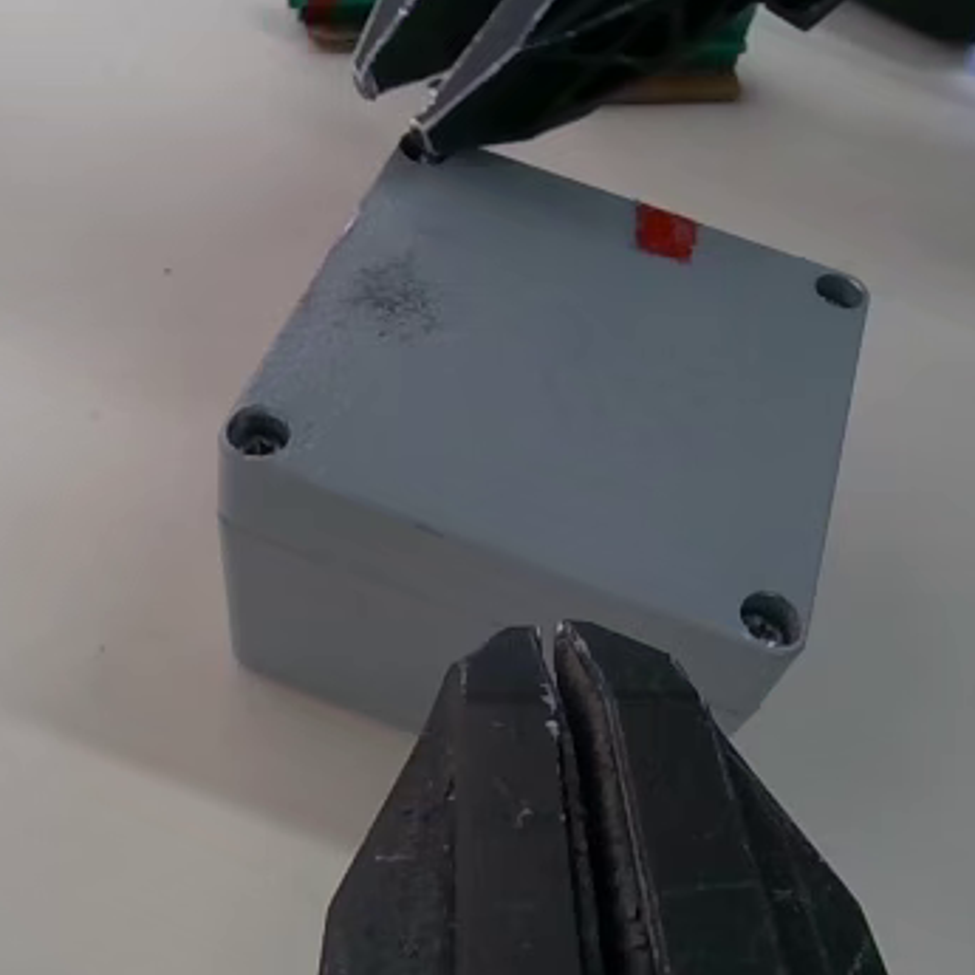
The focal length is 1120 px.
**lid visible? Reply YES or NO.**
YES

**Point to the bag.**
I don't see any bag in this image.

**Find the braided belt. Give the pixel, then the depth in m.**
This photo doesn't show any braided belt.

